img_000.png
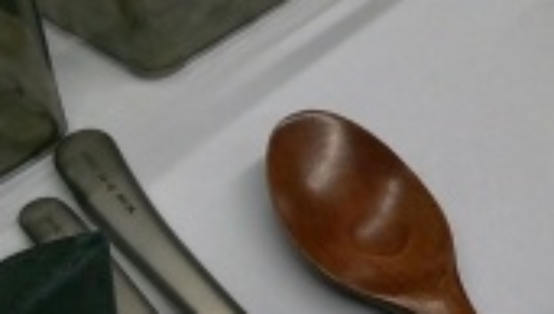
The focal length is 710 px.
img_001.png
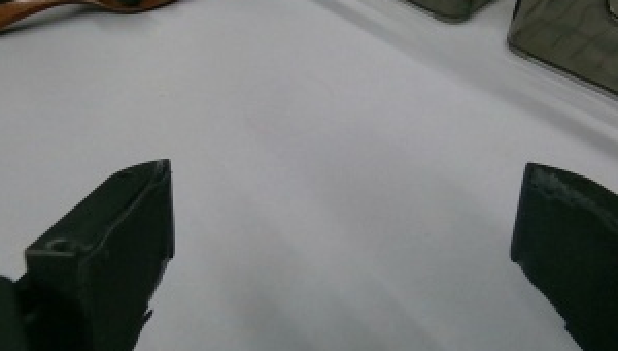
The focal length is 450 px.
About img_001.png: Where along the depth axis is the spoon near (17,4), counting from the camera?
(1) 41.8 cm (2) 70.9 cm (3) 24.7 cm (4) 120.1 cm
3
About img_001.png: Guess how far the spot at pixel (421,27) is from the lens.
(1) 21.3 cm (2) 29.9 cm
1
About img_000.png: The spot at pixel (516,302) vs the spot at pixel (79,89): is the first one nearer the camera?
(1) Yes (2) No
1
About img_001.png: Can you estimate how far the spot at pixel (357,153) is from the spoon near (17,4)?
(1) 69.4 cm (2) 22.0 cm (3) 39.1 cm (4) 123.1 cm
2
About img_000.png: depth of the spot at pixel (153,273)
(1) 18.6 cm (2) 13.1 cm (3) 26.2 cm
1
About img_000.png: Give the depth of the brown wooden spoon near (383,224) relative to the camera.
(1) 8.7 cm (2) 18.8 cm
2
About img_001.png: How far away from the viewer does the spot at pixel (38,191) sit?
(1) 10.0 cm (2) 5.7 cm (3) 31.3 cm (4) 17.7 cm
4
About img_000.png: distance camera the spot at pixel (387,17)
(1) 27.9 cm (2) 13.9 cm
1
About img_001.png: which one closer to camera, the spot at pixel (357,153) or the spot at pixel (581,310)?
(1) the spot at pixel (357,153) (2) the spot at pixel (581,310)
2
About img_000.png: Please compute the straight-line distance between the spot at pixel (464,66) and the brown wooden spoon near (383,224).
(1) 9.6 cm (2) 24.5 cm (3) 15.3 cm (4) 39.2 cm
1
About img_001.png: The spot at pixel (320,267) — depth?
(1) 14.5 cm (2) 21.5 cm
1
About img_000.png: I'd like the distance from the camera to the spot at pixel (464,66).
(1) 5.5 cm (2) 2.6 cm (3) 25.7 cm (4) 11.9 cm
3
